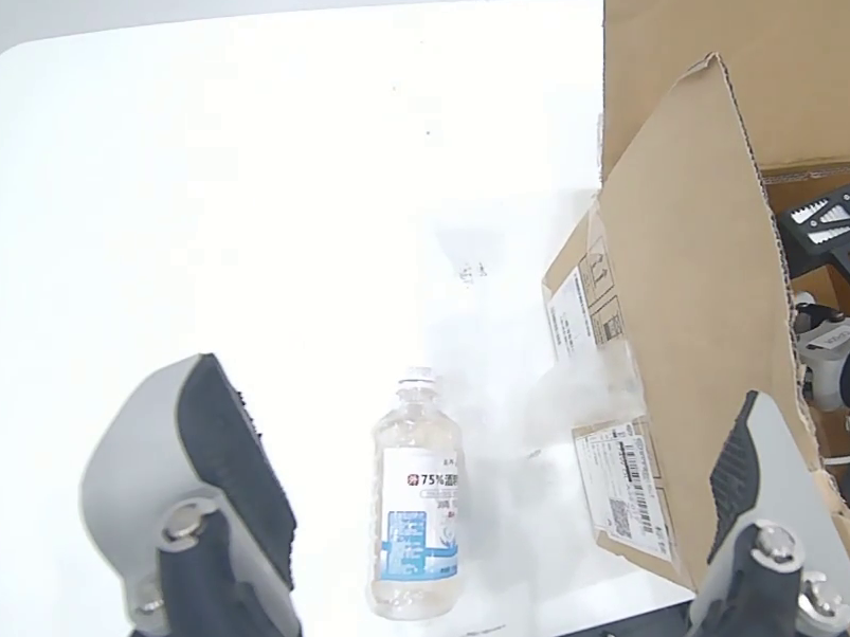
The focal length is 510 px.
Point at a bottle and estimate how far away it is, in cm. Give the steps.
Pixel: (418, 496)
Opposite edges: (414, 620), (418, 368)
Size in pixels = √((418 - 414)² + (620 - 368)²) = 252 px
True size ≈ 18.4 cm
Distance = focal length × true size / size in pixels = 510 × 18.4 / 252 = 37.2 cm
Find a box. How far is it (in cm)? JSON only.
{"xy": [785, 52], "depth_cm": 28.0}
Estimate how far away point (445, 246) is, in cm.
45.0
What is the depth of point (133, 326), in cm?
40.1
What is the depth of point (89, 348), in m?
0.39
